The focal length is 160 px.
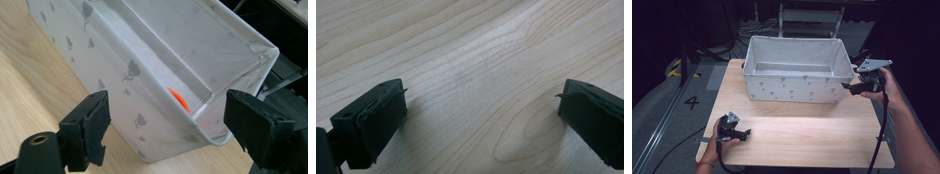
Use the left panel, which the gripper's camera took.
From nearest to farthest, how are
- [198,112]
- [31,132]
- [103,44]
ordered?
[103,44] < [31,132] < [198,112]

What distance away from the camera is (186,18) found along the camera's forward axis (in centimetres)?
41.1

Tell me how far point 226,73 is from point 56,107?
386 millimetres

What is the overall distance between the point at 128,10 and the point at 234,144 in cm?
49.3

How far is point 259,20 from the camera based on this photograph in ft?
4.71

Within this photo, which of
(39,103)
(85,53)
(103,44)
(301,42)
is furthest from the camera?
(301,42)

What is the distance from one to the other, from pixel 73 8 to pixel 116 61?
9.3cm

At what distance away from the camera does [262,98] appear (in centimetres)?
159.2

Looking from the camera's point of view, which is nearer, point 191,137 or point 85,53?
point 191,137

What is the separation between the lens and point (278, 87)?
4.907 feet

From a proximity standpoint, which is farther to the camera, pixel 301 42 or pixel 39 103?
pixel 301 42

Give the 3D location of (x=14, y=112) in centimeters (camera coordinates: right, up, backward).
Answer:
(-23.9, -4.4, -27.3)

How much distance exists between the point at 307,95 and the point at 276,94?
1.326 ft

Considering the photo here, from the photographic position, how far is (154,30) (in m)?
0.50

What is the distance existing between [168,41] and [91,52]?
0.30m

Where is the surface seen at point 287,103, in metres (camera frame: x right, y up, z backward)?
(1.478, -0.179, -1.749)

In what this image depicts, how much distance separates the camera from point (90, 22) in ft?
0.64

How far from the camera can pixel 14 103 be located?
0.920ft

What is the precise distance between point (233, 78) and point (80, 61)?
0.34m

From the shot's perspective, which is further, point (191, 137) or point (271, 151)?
point (191, 137)

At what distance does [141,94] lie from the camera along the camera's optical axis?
0.19 m

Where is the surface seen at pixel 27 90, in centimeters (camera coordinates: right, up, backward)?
(-23.7, -0.7, -29.7)

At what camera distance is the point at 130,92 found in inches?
8.09
